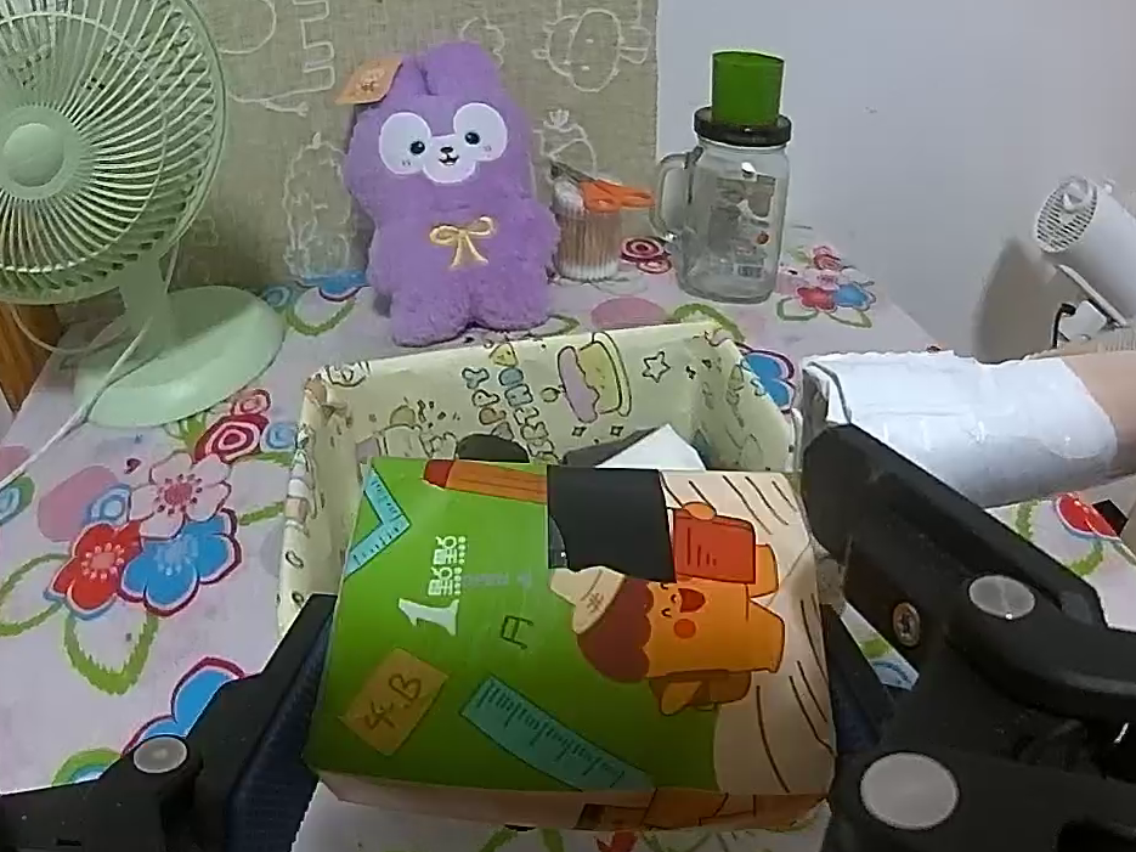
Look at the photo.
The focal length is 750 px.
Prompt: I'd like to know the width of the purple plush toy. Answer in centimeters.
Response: Roughly 11.9 centimeters

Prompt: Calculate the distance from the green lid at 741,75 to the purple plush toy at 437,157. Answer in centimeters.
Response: Roughly 21.8 centimeters

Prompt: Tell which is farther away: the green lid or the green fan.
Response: The green lid

